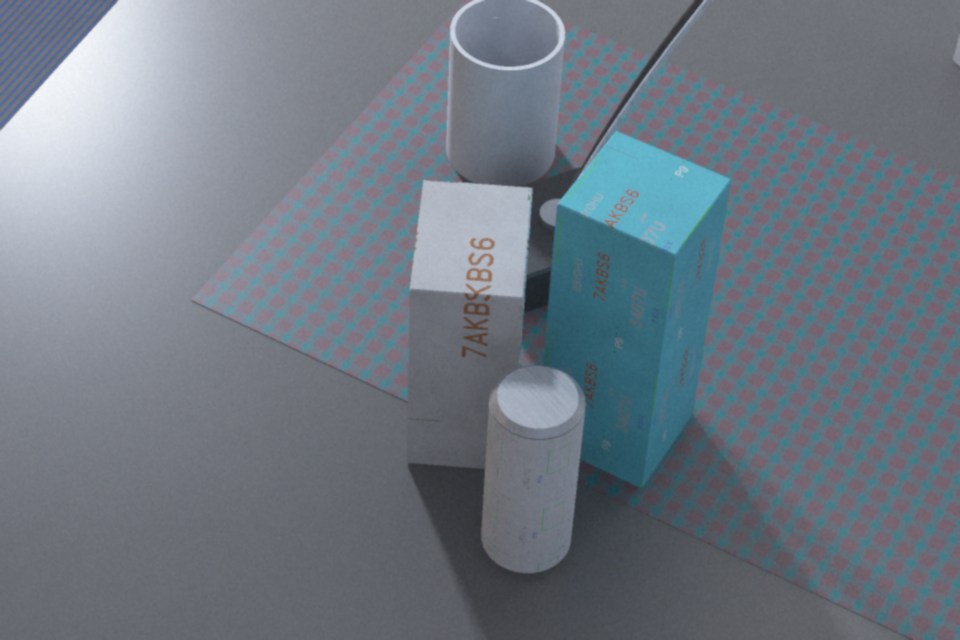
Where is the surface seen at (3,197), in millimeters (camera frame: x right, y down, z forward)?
(-320, -82, 1529)

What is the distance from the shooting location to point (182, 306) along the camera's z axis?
146.9cm

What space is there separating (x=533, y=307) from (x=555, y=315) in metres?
0.157

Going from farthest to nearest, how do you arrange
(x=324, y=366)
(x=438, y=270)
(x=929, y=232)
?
1. (x=929, y=232)
2. (x=324, y=366)
3. (x=438, y=270)

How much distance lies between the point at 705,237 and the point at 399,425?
0.821 feet

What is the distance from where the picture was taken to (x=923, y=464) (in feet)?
4.603

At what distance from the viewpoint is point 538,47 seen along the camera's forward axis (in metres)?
1.541

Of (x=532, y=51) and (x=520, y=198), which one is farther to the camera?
(x=532, y=51)

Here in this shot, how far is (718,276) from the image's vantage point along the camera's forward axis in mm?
1503

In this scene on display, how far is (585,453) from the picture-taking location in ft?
4.555

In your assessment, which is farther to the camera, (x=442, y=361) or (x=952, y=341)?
(x=952, y=341)

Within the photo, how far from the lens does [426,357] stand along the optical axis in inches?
51.75

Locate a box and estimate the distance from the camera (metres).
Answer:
(634,298), 1.270 metres

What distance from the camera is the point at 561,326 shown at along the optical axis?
1.320m

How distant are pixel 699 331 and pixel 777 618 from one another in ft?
0.572

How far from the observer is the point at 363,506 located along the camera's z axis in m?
1.367

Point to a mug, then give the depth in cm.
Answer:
[504,101], 149.2 cm

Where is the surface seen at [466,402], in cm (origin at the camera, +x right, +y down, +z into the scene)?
(-0.8, 4.9, 134.2)

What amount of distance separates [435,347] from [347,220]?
0.793 ft
